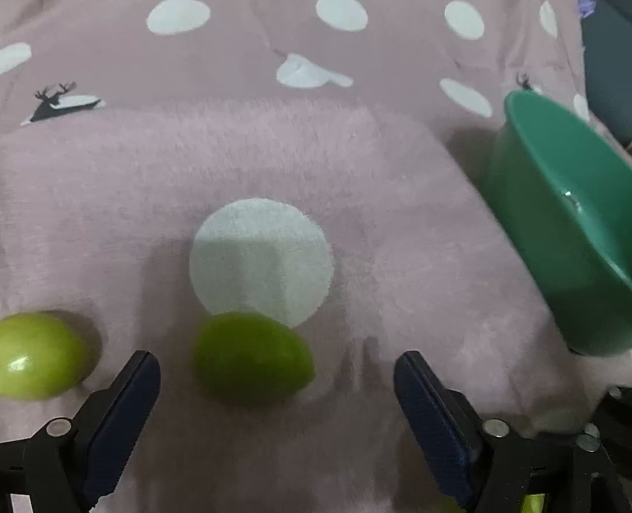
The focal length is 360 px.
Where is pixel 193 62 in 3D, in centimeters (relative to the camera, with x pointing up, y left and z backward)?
(16.9, 10.2, -26.2)

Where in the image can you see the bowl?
[587, 234]

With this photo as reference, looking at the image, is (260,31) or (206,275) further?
(260,31)

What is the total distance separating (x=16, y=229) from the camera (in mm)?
127

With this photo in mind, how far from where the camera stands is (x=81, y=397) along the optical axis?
4.36 inches

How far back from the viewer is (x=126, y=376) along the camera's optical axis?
0.086 m

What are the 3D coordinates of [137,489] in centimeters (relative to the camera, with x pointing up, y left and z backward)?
(-8.8, 6.4, -9.9)

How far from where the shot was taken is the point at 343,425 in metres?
0.133

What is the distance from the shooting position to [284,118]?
0.197 m

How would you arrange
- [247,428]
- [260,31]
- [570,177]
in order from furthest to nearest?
[260,31] > [570,177] > [247,428]

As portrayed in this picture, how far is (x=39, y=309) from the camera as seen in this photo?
0.120 meters

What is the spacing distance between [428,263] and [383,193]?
0.155 feet

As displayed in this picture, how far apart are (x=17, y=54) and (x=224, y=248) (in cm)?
34.8

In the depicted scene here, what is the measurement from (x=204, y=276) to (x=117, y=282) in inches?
1.61

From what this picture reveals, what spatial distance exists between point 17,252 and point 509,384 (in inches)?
9.44

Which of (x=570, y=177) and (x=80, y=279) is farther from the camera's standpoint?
(x=570, y=177)

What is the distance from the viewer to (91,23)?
0.268 metres

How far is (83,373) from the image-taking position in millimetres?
110
